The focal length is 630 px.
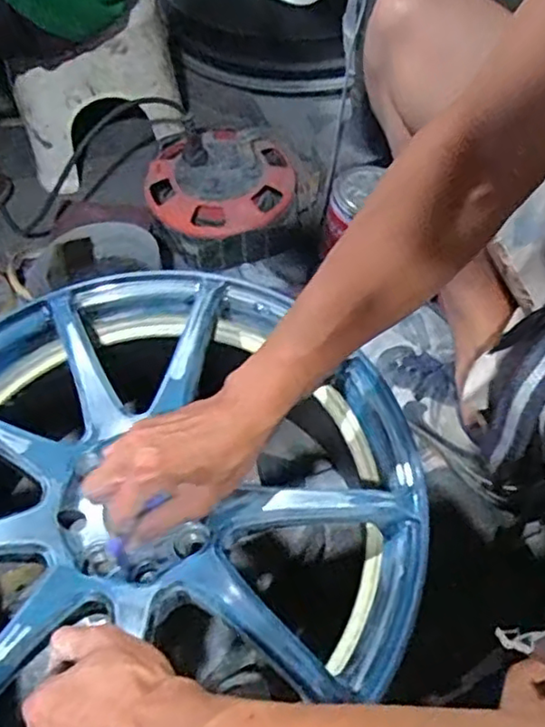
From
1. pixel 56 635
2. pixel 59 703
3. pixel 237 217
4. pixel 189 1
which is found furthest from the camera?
pixel 189 1

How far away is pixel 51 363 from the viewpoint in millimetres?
607

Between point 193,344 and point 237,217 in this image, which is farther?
point 237,217

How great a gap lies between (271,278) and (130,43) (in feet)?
1.17

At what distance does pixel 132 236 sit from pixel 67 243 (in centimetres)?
8.0

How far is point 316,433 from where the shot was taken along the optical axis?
2.362 feet

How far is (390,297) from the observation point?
42.6 centimetres

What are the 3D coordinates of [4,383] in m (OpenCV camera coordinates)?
(-0.246, 0.017, 0.586)

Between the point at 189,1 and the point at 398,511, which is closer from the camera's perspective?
the point at 398,511

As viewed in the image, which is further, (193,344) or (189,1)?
(189,1)

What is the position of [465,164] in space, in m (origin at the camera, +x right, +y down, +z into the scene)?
(0.118, -0.122, 0.379)

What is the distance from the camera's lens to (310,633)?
2.023 ft

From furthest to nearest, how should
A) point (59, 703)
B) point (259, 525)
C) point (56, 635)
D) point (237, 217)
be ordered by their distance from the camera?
point (237, 217) → point (259, 525) → point (56, 635) → point (59, 703)

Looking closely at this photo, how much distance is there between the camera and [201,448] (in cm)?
45.2

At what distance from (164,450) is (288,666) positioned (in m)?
0.16

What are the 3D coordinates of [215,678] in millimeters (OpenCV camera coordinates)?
(-52, 284, 596)

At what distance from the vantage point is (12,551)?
47.9 centimetres

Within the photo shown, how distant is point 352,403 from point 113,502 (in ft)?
0.69

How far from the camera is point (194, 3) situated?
99.2cm

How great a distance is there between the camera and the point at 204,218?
0.81 meters

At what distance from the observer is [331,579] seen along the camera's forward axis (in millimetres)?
640

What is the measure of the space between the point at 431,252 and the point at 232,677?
42.0 cm

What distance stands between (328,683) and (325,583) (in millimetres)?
225
